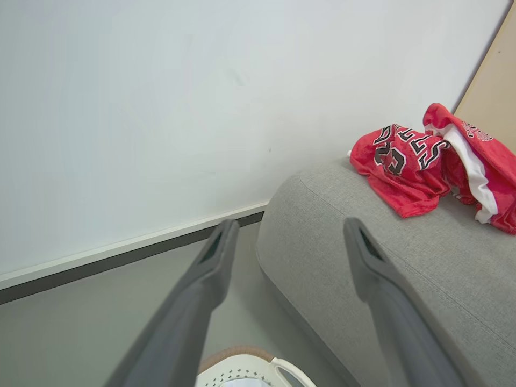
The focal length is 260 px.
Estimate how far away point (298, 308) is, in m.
0.51
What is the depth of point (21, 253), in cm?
46.3
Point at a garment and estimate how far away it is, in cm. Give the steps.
Position in the image: (395, 156)
Edge pixels: (373, 131), (441, 196)
Apparent span = sqrt((441 - 373)^2 + (196 - 131)^2) = 94 px
Real span ≈ 16.8 cm
Distance = focal length * real span / apparent span = 260 * 16.8 / 94 = 46.5 cm
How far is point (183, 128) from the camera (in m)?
0.54
